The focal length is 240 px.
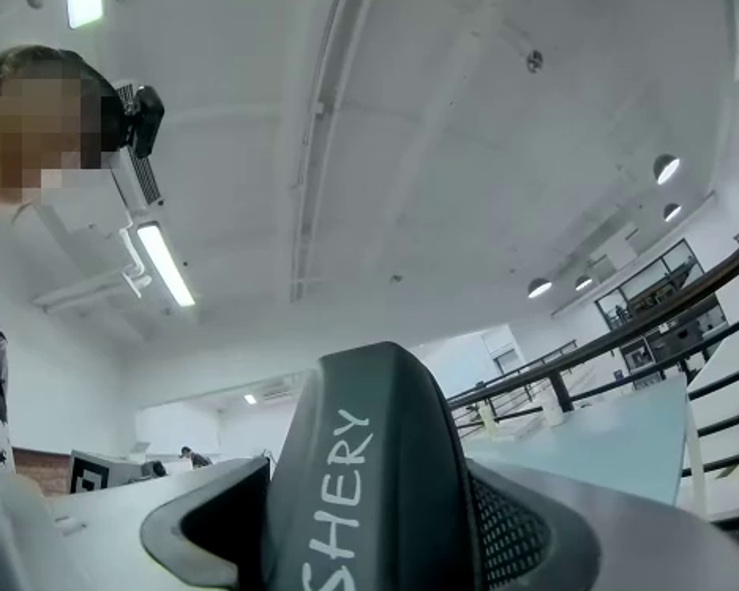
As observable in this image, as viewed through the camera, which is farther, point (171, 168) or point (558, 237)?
point (558, 237)

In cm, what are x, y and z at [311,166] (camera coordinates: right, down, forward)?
(-57.4, -134.4, 236.0)

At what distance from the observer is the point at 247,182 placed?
2.25 metres

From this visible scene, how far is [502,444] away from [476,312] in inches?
186.64

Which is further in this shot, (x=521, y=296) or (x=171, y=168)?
(x=521, y=296)

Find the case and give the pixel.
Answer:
(370, 531)

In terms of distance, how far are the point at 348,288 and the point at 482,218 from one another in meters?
2.72

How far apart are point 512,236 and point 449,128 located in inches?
114.45

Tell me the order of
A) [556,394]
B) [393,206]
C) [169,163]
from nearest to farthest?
1. [556,394]
2. [169,163]
3. [393,206]

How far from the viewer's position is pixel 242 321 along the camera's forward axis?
3.57m

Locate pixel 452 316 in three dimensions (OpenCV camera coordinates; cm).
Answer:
(178.3, 42.5, 500.0)

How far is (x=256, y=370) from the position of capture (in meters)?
3.36

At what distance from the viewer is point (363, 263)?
4218 millimetres

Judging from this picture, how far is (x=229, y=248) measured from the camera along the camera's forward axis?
276.5 centimetres

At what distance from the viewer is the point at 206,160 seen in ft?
6.14

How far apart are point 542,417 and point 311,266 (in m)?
3.51

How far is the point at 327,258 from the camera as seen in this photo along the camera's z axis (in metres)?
3.79

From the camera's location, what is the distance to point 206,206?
2.21 m
